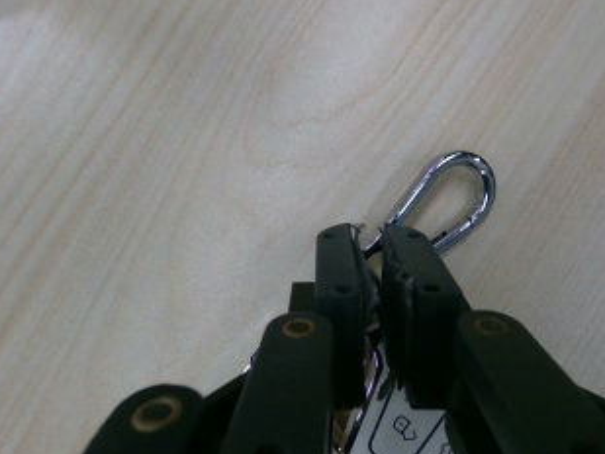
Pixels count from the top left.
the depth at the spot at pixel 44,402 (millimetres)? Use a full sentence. The distance between the lens and the spot at pixel 44,402 is 134 millimetres.
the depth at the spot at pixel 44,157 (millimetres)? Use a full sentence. The distance between the lens and the spot at pixel 44,157 is 135 millimetres.
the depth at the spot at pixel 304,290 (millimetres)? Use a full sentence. The distance between the lens and the spot at pixel 304,290 is 90 millimetres.
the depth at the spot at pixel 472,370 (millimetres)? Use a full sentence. The distance between the lens and the spot at pixel 472,370 is 62 millimetres.
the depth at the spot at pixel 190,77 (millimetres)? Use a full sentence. The distance between the lens and the spot at pixel 190,77 is 128 millimetres.
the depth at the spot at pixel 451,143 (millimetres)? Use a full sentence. The distance between the lens and the spot at pixel 451,143 is 115 millimetres.
